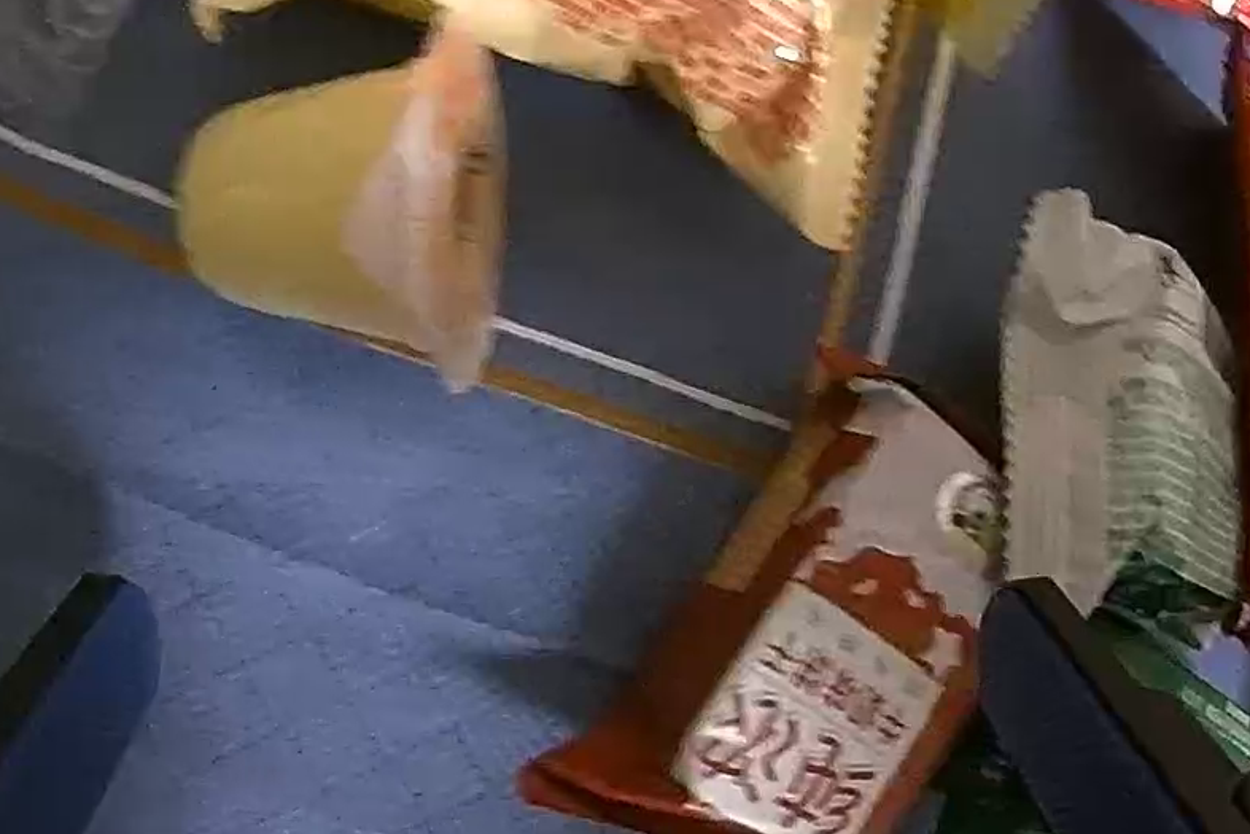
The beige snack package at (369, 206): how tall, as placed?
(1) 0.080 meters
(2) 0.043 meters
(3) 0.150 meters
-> (2) 0.043 meters
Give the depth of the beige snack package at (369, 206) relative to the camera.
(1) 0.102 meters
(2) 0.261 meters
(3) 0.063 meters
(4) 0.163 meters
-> (1) 0.102 meters
